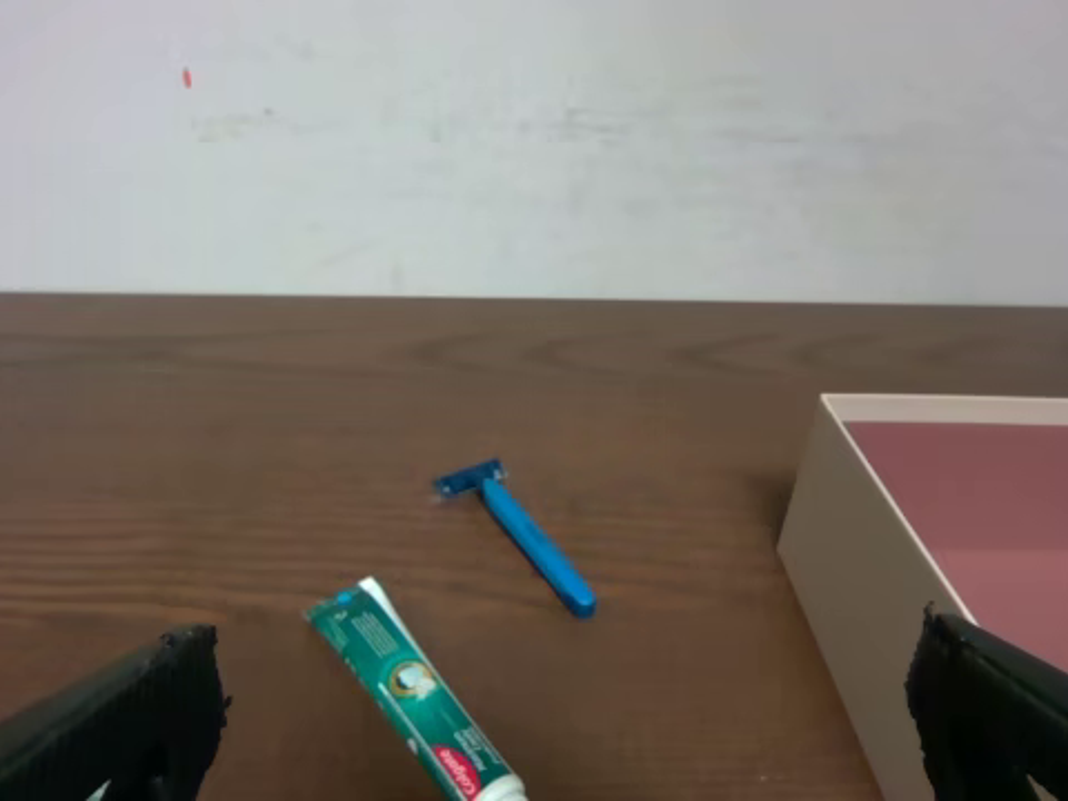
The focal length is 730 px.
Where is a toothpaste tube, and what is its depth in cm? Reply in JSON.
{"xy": [357, 621], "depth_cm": 29.8}
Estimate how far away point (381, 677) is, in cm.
27.3
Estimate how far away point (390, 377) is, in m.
0.497
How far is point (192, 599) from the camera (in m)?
0.320
